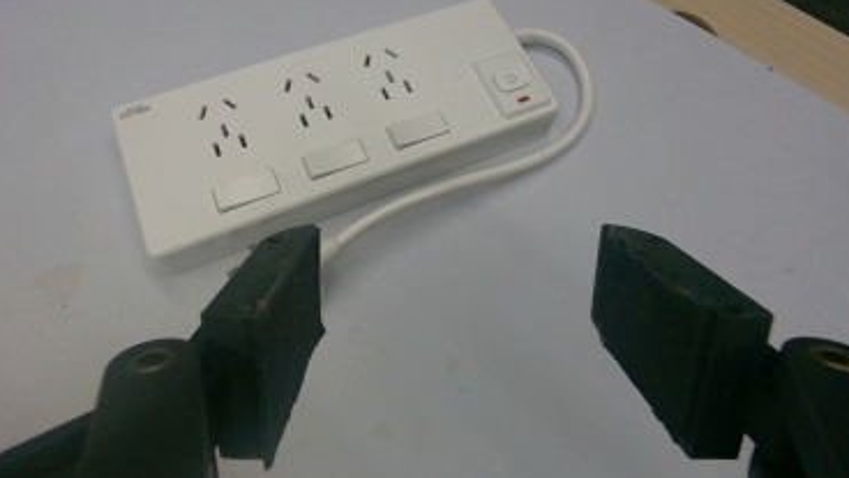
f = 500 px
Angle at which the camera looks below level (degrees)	68°
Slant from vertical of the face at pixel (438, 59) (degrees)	89°
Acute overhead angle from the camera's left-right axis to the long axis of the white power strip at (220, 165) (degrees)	24°
